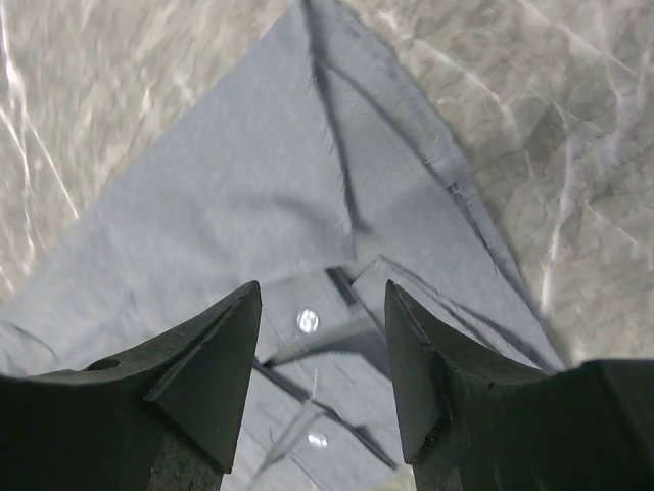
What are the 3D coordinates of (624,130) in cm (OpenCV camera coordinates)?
(11.7, -4.6, 16.1)

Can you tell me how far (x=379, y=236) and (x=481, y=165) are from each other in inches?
2.36

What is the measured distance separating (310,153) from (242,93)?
4.8 centimetres

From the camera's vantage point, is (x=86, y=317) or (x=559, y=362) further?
(x=86, y=317)

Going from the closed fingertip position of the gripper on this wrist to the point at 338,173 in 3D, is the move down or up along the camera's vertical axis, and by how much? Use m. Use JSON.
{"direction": "up", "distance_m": 0.054}

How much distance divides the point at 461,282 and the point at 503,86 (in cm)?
9.2

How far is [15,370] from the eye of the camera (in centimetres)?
34.4

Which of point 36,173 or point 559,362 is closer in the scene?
point 559,362

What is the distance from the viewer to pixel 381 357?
220 millimetres

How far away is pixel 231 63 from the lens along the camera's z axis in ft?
0.673

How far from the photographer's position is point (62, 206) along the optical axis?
10.80 inches

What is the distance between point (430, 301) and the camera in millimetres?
209

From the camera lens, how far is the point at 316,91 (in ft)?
0.640

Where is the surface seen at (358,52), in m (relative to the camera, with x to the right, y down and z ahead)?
(0.011, -0.088, 0.184)

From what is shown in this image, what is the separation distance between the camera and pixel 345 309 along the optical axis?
221mm

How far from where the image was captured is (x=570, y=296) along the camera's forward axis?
186mm

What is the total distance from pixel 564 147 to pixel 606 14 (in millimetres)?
50

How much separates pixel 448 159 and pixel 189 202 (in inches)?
5.89

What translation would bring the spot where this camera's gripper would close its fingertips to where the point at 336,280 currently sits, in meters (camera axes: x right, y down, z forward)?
(0.006, 0.002, 0.069)

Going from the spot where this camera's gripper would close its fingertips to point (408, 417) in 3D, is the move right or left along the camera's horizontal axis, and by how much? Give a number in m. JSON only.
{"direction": "right", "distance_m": 0.024}

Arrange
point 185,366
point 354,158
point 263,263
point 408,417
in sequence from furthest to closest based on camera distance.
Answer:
1. point 263,263
2. point 354,158
3. point 408,417
4. point 185,366

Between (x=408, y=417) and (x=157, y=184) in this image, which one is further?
(x=157, y=184)

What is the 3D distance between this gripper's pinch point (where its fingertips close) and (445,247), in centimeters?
7.9

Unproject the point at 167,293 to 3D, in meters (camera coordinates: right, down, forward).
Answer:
(-0.112, 0.033, 0.267)

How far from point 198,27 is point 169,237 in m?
0.123

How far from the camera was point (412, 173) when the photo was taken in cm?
19.3

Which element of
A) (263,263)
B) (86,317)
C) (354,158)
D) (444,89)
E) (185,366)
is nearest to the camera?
(185,366)
